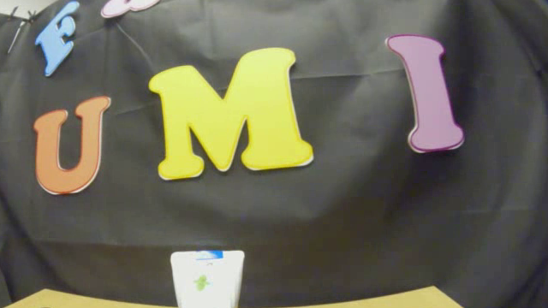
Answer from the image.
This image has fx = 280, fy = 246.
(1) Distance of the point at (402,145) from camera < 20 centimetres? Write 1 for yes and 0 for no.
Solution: 0
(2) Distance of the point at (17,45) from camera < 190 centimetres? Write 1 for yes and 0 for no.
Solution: 1
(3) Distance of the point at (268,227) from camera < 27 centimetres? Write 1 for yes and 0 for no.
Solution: 0
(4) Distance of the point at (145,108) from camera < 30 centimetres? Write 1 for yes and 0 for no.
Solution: 0
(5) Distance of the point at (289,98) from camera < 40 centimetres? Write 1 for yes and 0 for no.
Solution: 0
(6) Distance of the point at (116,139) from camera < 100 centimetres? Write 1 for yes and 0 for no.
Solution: 1
